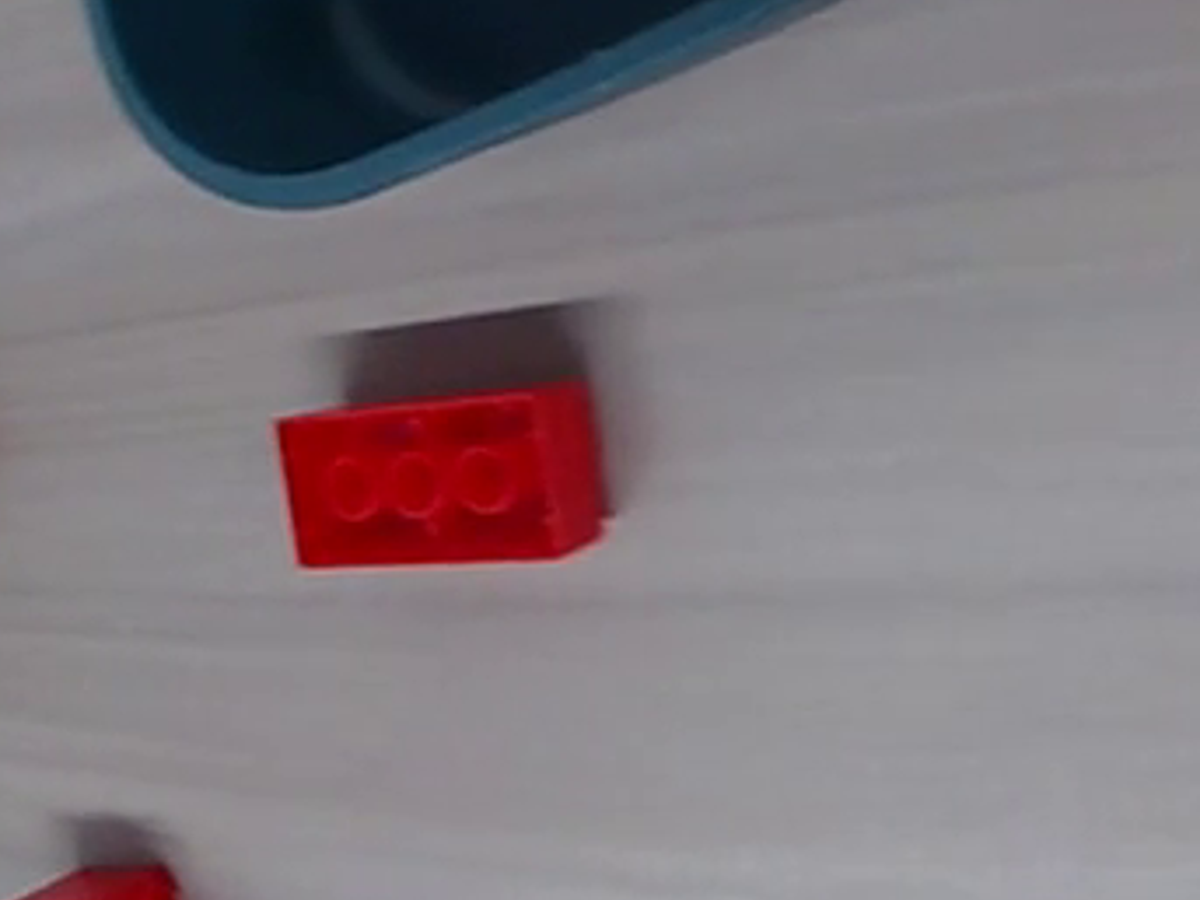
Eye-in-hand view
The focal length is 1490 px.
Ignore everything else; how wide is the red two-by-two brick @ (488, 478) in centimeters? 3.1 cm
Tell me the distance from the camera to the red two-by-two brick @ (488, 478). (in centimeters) 28.2 cm
